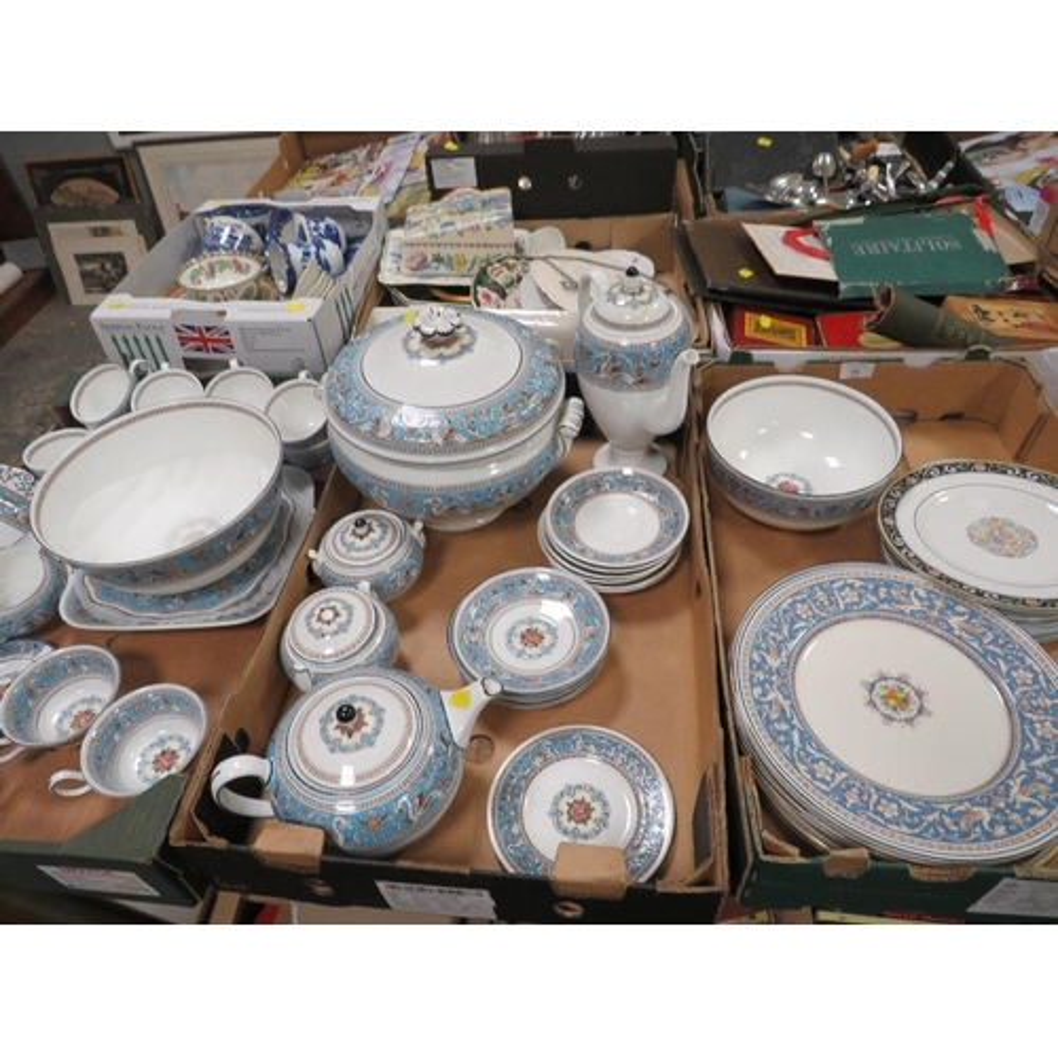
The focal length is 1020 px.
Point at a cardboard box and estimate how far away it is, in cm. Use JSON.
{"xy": [458, 845], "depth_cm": 83.0}
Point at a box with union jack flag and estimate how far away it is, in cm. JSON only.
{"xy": [242, 320], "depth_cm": 110.2}
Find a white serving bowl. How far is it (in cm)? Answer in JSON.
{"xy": [163, 496], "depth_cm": 103.1}
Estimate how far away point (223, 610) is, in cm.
95.0
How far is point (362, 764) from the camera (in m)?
0.770
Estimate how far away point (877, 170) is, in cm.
148.2
